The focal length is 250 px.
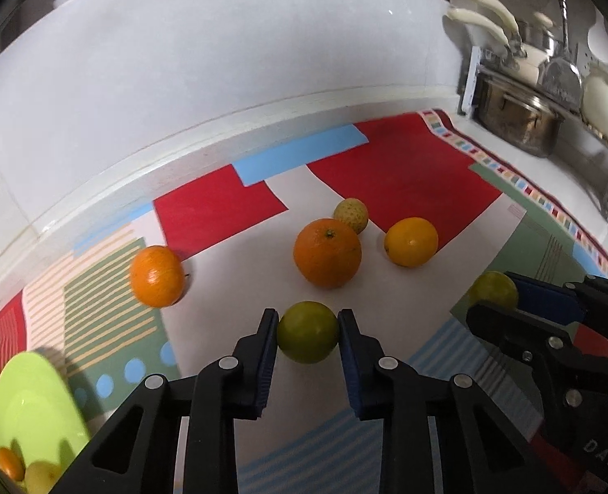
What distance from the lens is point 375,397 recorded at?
0.218 feet

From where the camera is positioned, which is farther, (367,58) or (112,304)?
(367,58)

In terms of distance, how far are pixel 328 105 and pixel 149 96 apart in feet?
0.652

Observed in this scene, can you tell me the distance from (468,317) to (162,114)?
27.6cm

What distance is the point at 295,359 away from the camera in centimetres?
10.7

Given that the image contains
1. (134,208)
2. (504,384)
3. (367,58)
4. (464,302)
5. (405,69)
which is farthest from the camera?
(405,69)

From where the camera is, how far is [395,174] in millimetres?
235

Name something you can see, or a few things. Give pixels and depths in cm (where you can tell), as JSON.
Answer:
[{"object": "yellow-orange fruit", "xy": [411, 241], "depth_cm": 14.7}, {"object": "speckled pale fruit", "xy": [350, 215], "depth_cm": 17.3}, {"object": "light green bowl", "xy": [27, 403]}, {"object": "small orange", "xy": [157, 276], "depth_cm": 13.2}]

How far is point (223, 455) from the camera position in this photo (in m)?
0.042

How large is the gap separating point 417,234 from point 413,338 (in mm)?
64

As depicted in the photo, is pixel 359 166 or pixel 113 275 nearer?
pixel 113 275

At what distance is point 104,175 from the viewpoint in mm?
180

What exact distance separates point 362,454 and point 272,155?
0.259 metres

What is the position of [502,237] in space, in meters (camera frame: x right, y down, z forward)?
(0.180, -0.010, 0.177)

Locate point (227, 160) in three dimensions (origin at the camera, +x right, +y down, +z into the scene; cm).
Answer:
(-7.8, -8.8, 23.7)

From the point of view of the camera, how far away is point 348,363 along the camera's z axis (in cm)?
8.6

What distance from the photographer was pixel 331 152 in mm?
258

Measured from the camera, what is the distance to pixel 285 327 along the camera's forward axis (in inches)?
4.19
